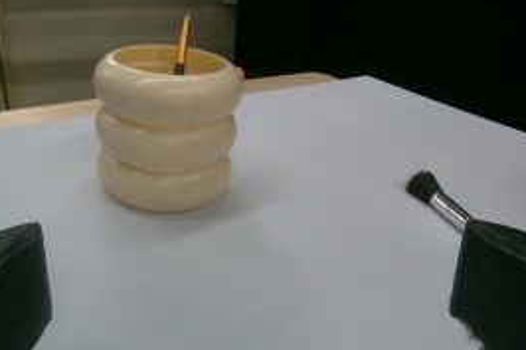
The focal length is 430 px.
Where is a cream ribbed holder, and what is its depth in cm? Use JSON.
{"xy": [165, 125], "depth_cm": 27.0}
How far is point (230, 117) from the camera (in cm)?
30.2
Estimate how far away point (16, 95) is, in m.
1.463
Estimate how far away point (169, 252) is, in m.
0.276
